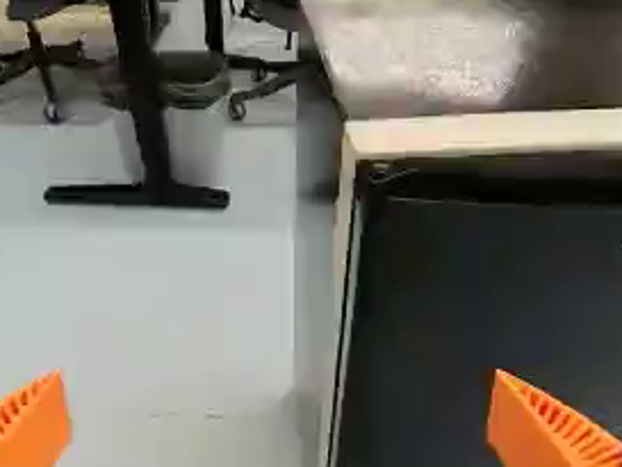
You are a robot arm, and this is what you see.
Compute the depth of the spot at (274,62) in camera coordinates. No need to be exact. About 2392mm.
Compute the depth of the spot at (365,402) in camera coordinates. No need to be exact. About 513mm.
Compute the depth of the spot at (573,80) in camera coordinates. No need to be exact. About 491mm.
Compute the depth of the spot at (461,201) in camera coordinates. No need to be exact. About 381mm.
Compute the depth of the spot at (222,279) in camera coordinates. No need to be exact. About 1419mm.
